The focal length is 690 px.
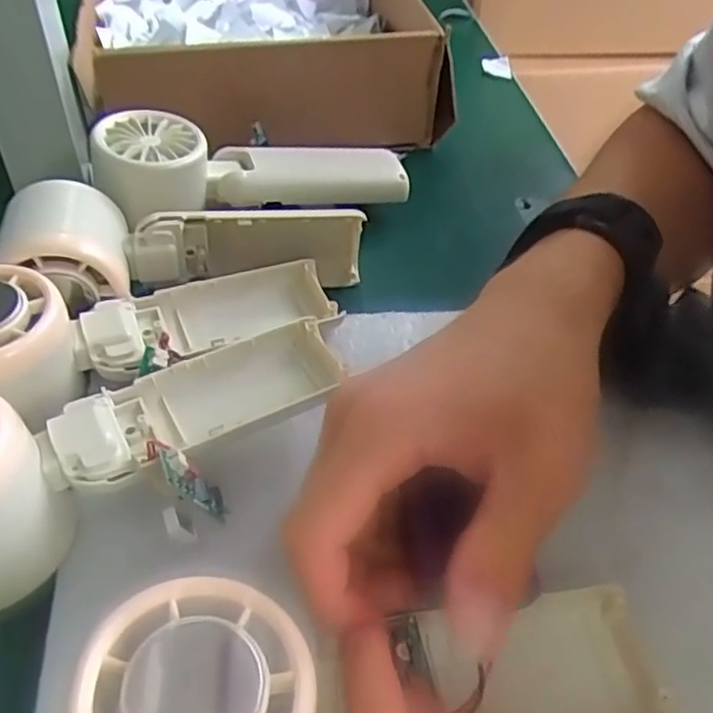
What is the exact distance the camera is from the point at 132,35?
0.434 m

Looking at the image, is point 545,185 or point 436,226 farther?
point 545,185

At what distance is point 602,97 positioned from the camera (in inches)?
28.91

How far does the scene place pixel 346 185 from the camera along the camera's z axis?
372mm

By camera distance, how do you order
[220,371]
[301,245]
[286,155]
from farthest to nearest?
[286,155], [301,245], [220,371]

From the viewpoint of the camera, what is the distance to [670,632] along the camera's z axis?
0.225 metres

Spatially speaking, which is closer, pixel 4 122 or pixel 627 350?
pixel 627 350

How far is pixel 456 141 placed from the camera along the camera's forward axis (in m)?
0.449

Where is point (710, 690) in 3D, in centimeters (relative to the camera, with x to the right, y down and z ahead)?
(10.8, 10.2, 21.1)

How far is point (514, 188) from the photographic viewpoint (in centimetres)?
42.5

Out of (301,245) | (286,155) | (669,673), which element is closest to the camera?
(669,673)

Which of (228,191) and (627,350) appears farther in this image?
(228,191)

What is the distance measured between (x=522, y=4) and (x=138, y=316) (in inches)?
28.23

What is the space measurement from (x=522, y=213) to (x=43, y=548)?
0.311 meters

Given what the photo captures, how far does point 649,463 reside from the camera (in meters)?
0.261

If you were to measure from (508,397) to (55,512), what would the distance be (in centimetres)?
15.0

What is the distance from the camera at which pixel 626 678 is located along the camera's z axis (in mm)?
211

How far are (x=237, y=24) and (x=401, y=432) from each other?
0.342m

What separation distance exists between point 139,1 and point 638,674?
0.476 metres

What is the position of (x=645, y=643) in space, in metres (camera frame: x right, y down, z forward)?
(0.093, 0.093, 0.222)

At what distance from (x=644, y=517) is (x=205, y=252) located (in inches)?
8.68

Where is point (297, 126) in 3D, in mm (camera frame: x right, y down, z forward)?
(-39, -152, 454)

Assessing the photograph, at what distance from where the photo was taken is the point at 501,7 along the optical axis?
79.3 cm
